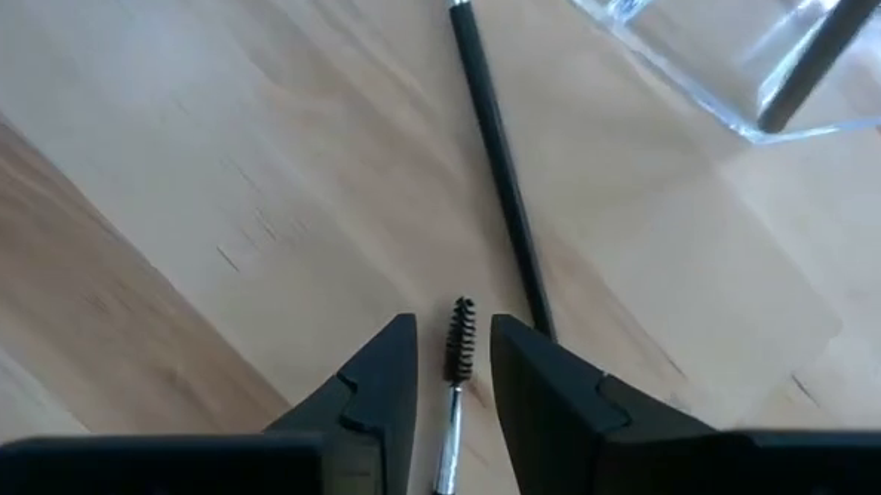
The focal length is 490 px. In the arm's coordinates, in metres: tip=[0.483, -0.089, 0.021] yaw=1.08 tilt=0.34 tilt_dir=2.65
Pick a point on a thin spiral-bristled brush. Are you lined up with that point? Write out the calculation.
Thin spiral-bristled brush: pixel (460, 338)
Going straight down, the gripper lands at: (454, 317)
Gap right in the picture ≈ 0.002 m
Gap up in the picture ≈ -0.006 m
Picture right, in the arm's axes = (cos(yaw), sin(yaw)) = (cos(1.08), sin(1.08)) = (0.471, 0.882)
Picture up, in the arm's axes = (-sin(yaw), cos(yaw)) = (-0.882, 0.471)
Move = gap right · picture right + gap up · picture up = 0.002 · (0.471, 0.882) + (-0.006) · (-0.882, 0.471) = (0.006, -0.001) m
Target = tip + move = (0.483, -0.089) + (0.006, -0.001) = (0.489, -0.090) m
Distance to move = √(0.006² + (-0.001)²) = 0.006 m
Lined up (within 0.02 m)? 0.006 < 0.02, so yes
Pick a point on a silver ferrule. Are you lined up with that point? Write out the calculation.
Silver ferrule: pixel (454, 427)
Going straight down, the gripper lands at: (454, 317)
Gap right in the picture ≈ 0.001 m
Gap up in the picture ≈ -0.031 m
Picture right, in the arm's axes = (cos(yaw), sin(yaw)) = (cos(1.08), sin(1.08)) = (0.471, 0.882)
Picture up, in the arm's axes = (-sin(yaw), cos(yaw)) = (-0.882, 0.471)
Move = gap right · picture right + gap up · picture up = 0.001 · (0.471, 0.882) + (-0.031) · (-0.882, 0.471) = (0.028, -0.014) m
Target = tip + move = (0.483, -0.089) + (0.028, -0.014) = (0.511, -0.103) m
Distance to move = √(0.028² + (-0.014)²) = 0.031 m
Lined up (within 0.02 m)? 0.031 ≥ 0.02, so no
